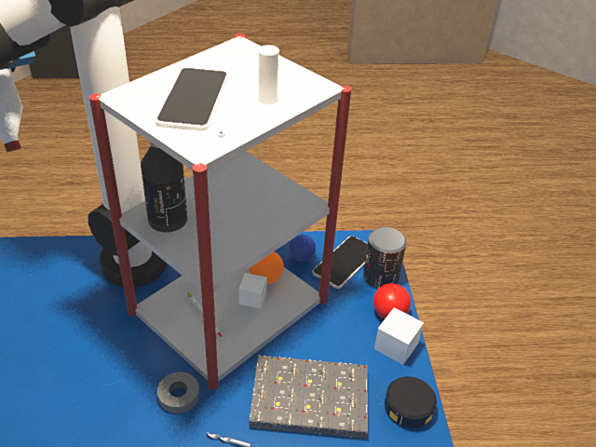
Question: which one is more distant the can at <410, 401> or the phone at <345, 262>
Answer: Looking at the can at <410, 401> and the phone at <345, 262>, the one further back is the phone.

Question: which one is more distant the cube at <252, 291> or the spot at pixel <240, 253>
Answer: Looking at the cube at <252, 291> and the spot at pixel <240, 253>, the one further back is the cube at <252, 291>.

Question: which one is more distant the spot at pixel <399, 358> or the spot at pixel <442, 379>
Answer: Looking at the spot at pixel <399, 358> and the spot at pixel <442, 379>, the one further back is the spot at pixel <442, 379>.

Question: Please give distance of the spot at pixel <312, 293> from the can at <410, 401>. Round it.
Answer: The actual distance between the spot at pixel <312, 293> and the can at <410, 401> is close to 0.3 m.

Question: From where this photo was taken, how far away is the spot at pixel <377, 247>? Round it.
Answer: The spot at pixel <377, 247> has a depth from the camera of 1.3 m.

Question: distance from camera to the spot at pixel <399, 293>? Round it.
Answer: Relative to the camera, the spot at pixel <399, 293> sits at a depth of 1.3 m.

